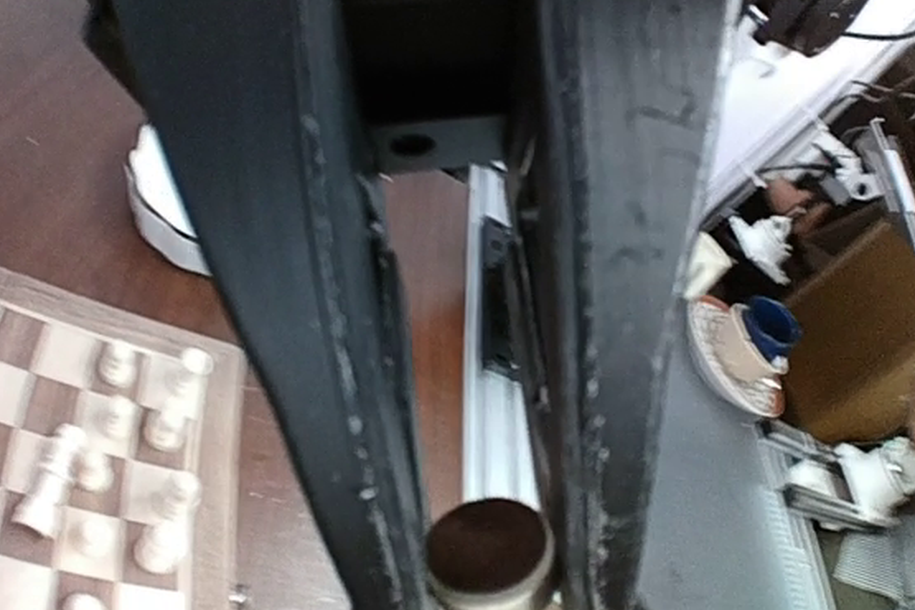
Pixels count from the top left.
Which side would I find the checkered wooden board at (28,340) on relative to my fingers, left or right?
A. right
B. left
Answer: B. left
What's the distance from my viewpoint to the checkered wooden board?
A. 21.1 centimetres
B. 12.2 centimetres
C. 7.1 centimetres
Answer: A. 21.1 centimetres
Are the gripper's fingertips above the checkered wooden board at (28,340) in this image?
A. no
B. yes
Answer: A. no
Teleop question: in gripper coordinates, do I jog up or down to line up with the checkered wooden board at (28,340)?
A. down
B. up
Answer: A. down
